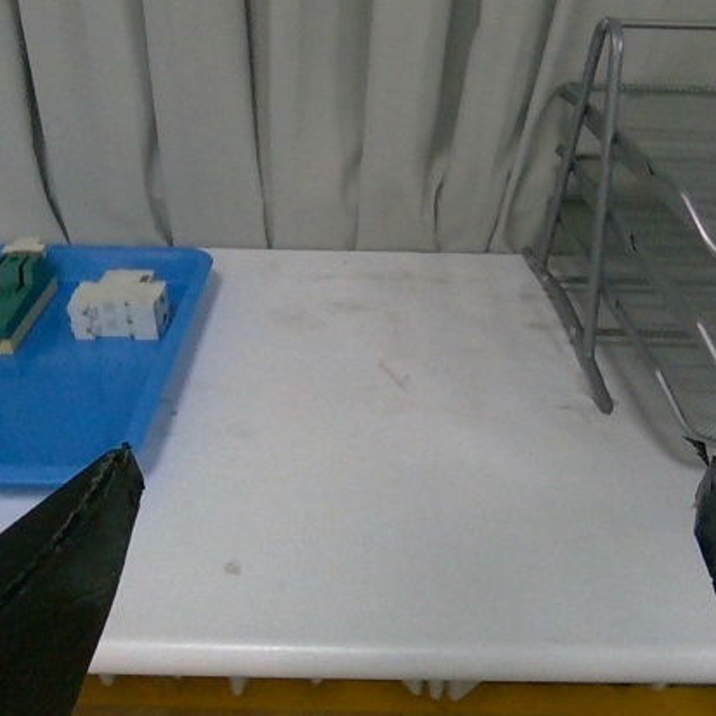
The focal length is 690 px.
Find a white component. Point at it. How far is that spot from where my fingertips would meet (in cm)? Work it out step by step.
Where the fingertips would meet: at (406, 455), depth: about 10.2 cm
White component: at (125, 304), depth: about 58.0 cm
Forward = object depth - fingertip depth = 58.0 - 10.2 = 47.8 cm
Right of the fingertips: about -19.3 cm
Down from the fingertips: about -2.6 cm
Straight-line distance = sqrt(forward^2 + right^2 + down^2) = sqrt(47.8^2 + (-19.3)^2 + (-2.6)^2) = 51.6 cm
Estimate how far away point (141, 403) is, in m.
0.484
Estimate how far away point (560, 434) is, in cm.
50.7
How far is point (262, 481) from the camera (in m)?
0.461
